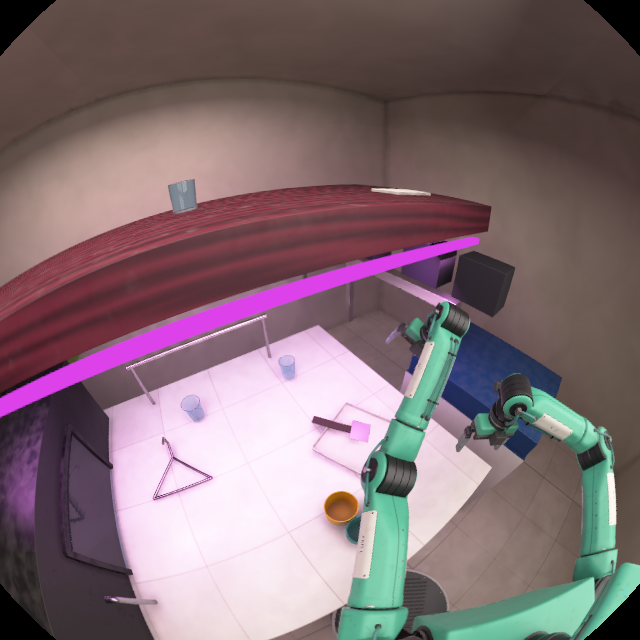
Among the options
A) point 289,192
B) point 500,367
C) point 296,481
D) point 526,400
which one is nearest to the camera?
point 526,400

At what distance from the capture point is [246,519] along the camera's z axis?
0.600 m

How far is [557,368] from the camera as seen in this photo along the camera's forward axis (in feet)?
4.596

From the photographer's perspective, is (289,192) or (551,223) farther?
(551,223)

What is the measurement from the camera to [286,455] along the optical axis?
81.7 cm

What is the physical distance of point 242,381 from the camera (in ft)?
3.733

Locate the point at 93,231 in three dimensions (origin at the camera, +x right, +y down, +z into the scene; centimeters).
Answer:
(-158.6, -62.0, 115.9)

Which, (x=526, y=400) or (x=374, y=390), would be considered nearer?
(x=526, y=400)

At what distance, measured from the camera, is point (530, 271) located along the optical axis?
4.776 ft

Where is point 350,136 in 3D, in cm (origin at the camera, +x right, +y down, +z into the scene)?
(29.0, -174.6, 192.1)

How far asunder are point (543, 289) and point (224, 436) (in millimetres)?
2307

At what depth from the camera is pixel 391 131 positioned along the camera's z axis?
2012mm

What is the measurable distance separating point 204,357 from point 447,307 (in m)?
2.181

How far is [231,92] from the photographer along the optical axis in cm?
122.1

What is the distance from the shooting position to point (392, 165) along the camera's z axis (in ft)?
7.269

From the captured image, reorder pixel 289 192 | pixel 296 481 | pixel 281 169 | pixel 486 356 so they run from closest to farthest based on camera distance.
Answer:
pixel 296 481, pixel 289 192, pixel 486 356, pixel 281 169

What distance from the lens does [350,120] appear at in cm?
183.0

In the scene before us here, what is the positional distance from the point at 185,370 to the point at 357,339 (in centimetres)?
183.2

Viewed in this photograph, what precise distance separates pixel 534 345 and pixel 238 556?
240.2cm

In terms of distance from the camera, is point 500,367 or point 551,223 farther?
point 551,223

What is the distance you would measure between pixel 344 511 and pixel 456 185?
2384 mm

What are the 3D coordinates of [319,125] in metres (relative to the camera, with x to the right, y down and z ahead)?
(-0.004, -1.698, 1.722)

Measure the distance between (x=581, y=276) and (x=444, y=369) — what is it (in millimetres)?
1798
